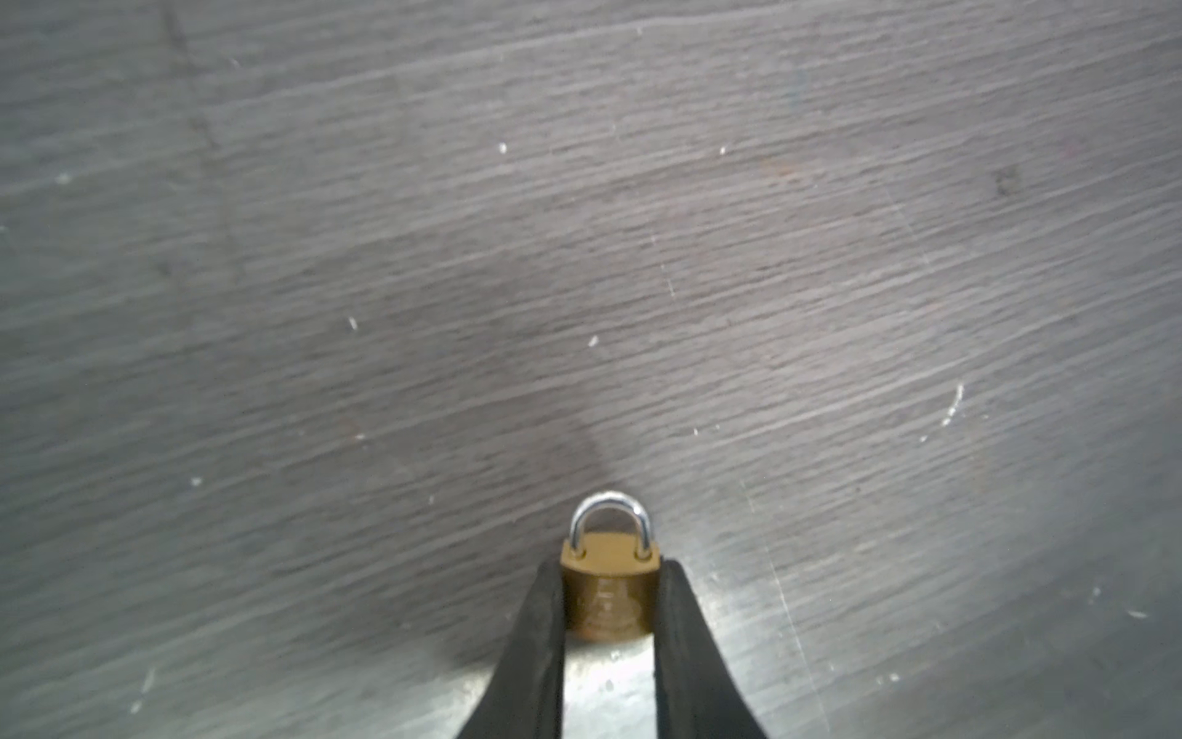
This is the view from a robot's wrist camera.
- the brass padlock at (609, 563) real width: 2.1 cm.
